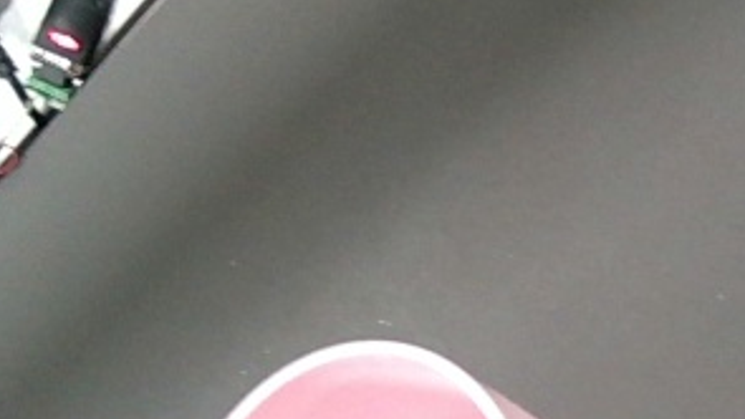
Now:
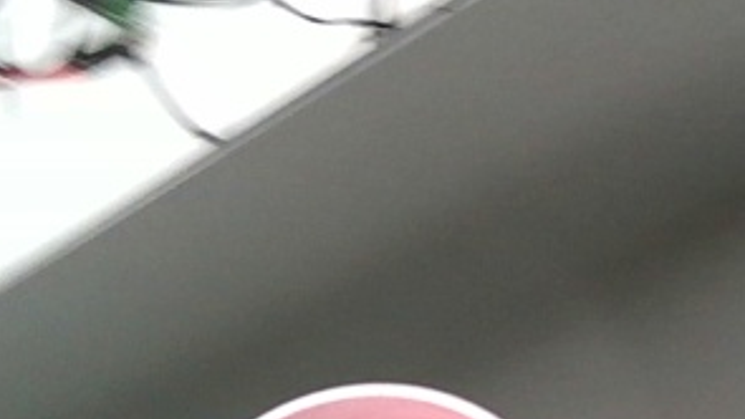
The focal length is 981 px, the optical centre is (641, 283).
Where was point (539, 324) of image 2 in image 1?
out of view
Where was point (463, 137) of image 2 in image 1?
out of view
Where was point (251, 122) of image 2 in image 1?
out of view
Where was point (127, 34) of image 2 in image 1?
out of view
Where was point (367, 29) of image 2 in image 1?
out of view
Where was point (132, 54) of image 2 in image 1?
out of view
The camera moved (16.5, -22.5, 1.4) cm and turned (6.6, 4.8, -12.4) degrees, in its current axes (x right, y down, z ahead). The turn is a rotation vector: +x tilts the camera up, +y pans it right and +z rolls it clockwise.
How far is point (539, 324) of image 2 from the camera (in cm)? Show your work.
Match in image 1: out of view, so can't triangulate
Estimated depth ~ 55.6 cm
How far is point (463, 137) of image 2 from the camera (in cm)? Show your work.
Match in image 1: out of view, so can't triangulate
Estimated depth ~ 56.2 cm
